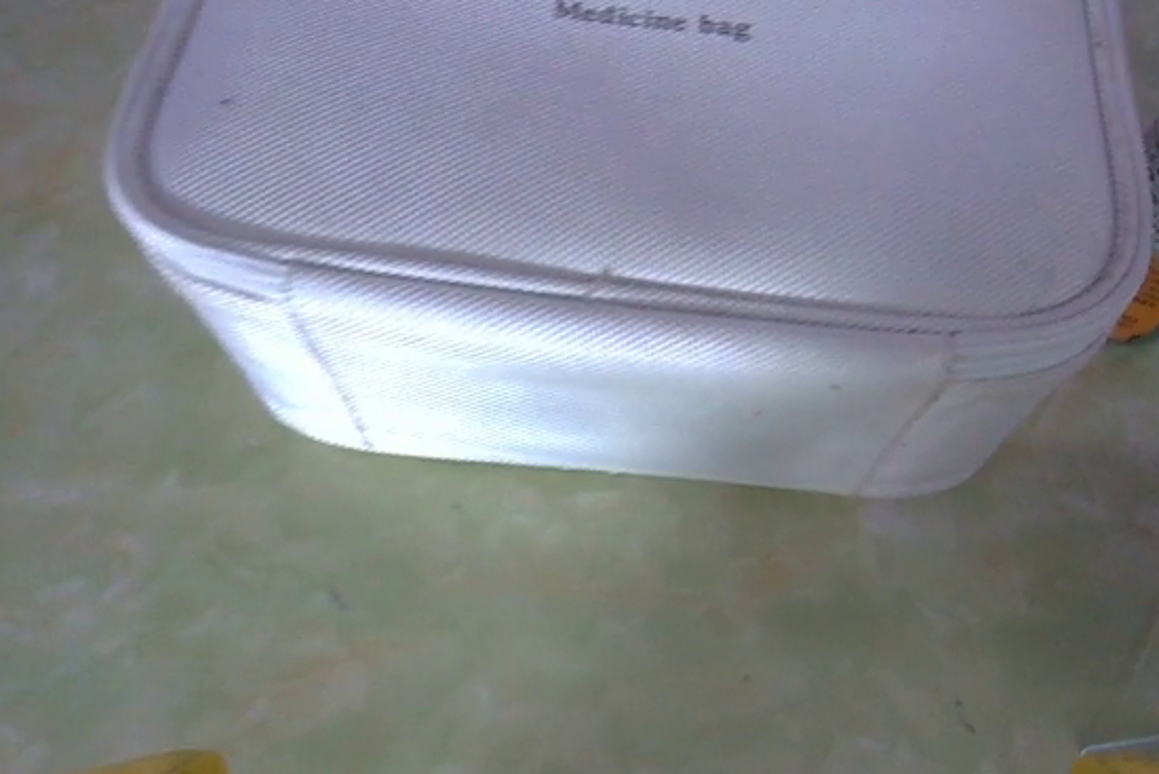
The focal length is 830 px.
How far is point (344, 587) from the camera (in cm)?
25.2
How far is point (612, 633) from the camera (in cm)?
25.0
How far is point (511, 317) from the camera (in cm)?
19.2
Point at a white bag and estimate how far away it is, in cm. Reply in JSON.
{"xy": [635, 235], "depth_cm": 19.5}
